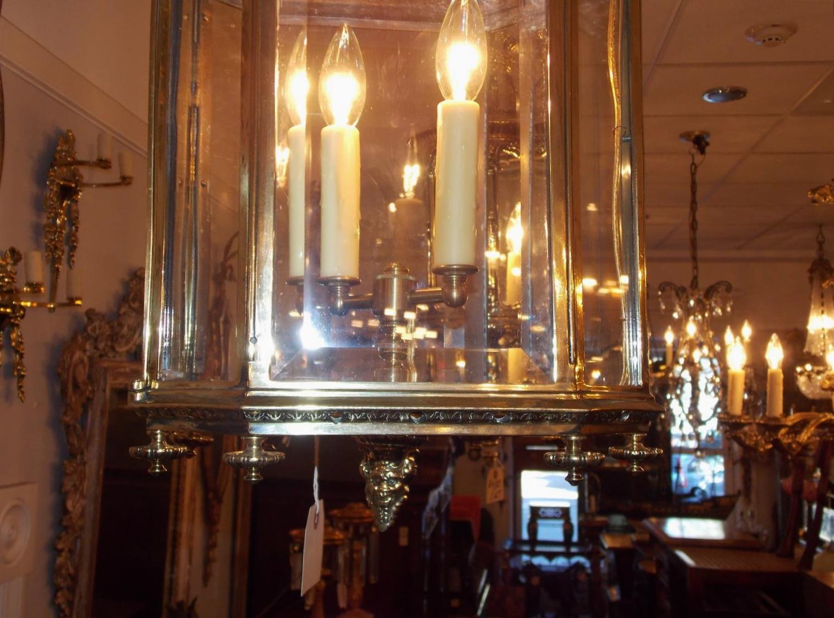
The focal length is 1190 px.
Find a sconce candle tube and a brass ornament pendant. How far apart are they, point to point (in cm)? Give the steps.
Sconce candle tube: at (455, 183), depth ~ 78.6 cm
Brass ornament pendant: at (387, 475), depth ~ 80.8 cm
Difference across the image ~ 20.2 cm
Depth difference = 80.8 - 78.6 = 2.2 cm
Straight-line distance = sqrt(difference across the image**2 + depth difference**2) = sqrt(20.2**2 + 2.2**2) = 20.3 cm
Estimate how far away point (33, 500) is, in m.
1.65
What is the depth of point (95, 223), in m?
1.85
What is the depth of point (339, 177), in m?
0.79
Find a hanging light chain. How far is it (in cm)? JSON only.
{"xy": [694, 219], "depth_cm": 311.8}
